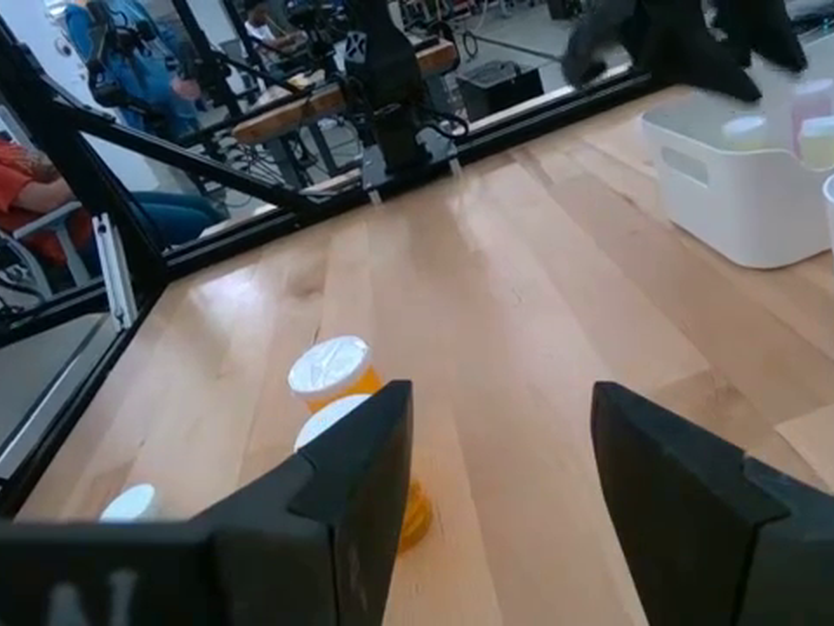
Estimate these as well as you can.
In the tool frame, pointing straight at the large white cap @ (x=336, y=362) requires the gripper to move down.
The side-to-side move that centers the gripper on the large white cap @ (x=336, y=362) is 72 millimetres left.
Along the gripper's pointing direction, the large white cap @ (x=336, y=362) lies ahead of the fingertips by 167 millimetres.
